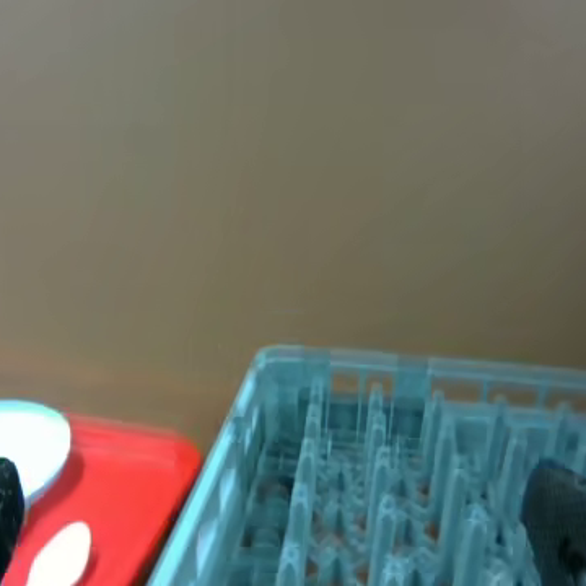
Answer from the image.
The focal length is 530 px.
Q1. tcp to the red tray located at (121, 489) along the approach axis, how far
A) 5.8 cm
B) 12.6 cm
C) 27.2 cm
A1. C) 27.2 cm

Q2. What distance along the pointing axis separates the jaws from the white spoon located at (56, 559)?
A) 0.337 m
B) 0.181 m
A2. B) 0.181 m

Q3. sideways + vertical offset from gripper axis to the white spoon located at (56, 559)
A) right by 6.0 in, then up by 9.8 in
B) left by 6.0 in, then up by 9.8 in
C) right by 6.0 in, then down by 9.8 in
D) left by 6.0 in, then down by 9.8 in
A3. D) left by 6.0 in, then down by 9.8 in

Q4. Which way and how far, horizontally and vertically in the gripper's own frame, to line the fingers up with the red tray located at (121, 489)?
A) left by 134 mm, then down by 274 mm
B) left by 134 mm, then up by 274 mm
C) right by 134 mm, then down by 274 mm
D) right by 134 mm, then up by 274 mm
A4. A) left by 134 mm, then down by 274 mm

